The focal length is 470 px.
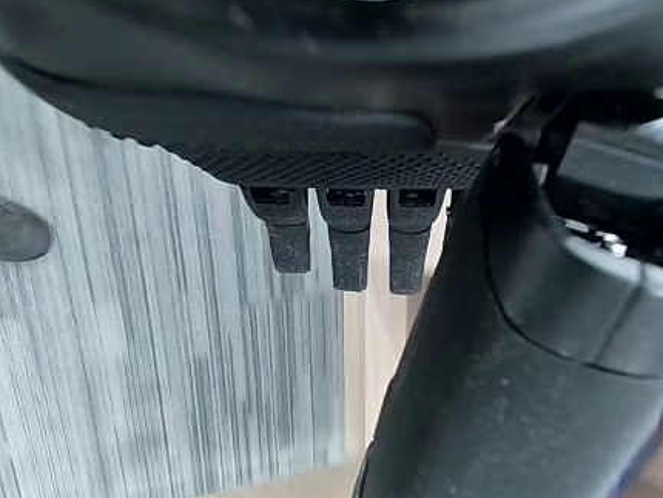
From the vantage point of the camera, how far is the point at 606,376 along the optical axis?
5.8 cm

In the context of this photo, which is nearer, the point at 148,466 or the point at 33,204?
the point at 33,204

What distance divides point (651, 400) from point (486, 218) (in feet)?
0.113

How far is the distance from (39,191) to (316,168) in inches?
24.02

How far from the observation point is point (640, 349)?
0.182 ft

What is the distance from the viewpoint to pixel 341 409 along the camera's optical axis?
93.1 centimetres

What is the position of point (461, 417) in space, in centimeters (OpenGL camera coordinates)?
(2.0, -2.5, -6.7)

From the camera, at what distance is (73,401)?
653 mm

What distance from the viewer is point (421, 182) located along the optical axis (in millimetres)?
102

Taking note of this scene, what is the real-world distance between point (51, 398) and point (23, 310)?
12.0 centimetres

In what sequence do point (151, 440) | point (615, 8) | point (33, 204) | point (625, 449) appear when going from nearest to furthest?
point (615, 8) → point (625, 449) → point (33, 204) → point (151, 440)

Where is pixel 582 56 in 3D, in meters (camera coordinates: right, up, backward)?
(0.026, 0.020, -0.047)

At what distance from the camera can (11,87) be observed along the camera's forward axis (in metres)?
0.576

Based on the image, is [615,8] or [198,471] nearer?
[615,8]

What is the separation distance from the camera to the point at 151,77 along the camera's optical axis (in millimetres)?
60

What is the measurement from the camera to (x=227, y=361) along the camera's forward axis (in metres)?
0.768

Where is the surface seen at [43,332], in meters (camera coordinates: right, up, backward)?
(-0.350, -0.105, -0.626)

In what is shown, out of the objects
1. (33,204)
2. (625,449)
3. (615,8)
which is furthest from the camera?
(33,204)

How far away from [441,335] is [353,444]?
90.9 centimetres

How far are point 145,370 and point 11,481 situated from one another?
0.192 metres

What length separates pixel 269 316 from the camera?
31.68 inches

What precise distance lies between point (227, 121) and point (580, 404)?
0.062m
